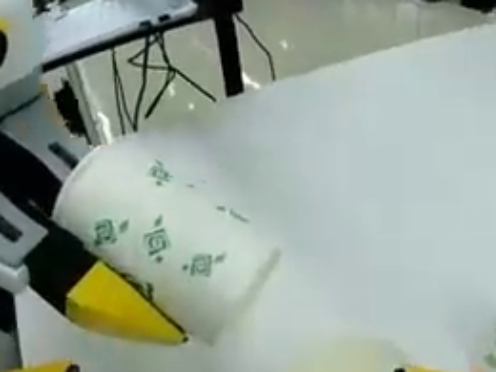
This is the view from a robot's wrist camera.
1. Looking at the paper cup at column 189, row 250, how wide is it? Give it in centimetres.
Approx. 4.2cm
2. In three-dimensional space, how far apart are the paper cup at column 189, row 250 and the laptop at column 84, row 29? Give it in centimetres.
Approx. 50.8cm
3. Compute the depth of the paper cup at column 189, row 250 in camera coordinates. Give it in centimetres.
Approx. 14.5cm
